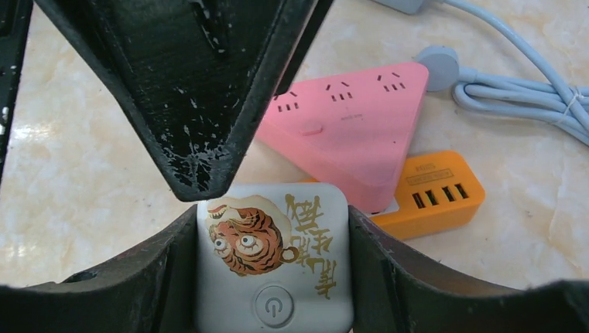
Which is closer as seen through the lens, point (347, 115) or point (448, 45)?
point (347, 115)

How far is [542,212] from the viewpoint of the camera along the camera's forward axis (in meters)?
0.272

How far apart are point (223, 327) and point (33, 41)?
0.358 meters

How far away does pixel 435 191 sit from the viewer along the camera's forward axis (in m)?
0.235

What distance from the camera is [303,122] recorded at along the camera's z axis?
9.57 inches

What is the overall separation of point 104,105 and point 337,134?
0.707 feet

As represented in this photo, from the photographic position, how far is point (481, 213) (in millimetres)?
272

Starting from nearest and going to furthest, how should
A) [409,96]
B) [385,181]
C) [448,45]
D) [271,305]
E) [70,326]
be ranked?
1. [70,326]
2. [271,305]
3. [385,181]
4. [409,96]
5. [448,45]

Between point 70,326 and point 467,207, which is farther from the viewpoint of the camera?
point 467,207

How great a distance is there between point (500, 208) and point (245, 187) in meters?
0.239

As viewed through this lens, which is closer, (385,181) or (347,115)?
(385,181)

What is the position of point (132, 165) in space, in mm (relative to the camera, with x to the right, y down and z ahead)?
(-138, -1, 282)

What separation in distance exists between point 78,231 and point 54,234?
0.065ft

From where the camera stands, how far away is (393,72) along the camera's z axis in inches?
10.72

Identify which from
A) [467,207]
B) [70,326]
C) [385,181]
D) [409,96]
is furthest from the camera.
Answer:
[409,96]

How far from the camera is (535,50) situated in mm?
315

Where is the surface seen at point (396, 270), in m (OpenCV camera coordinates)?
(0.025, 0.026, 0.084)

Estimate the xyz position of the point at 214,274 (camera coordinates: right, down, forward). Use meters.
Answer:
(-0.027, 0.037, 0.113)

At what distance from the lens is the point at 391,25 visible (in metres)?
0.322

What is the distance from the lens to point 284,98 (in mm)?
262

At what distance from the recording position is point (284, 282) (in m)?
0.114

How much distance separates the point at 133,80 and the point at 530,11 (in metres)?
0.395
